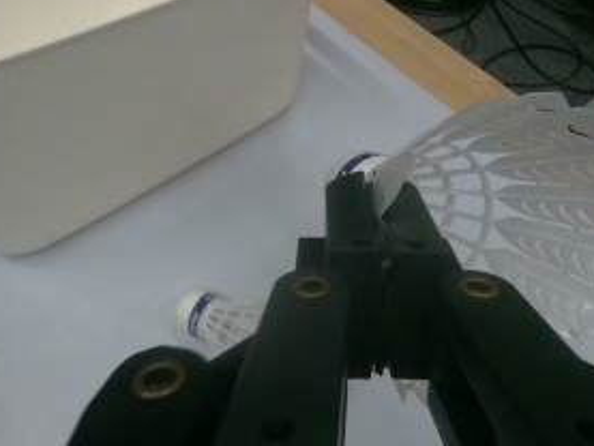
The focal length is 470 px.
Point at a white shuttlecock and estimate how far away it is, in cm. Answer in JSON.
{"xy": [219, 320], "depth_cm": 24.7}
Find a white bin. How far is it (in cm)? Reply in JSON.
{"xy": [82, 54], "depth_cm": 19.9}
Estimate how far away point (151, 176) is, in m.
0.301
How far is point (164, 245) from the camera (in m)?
0.300
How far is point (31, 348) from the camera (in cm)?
25.5
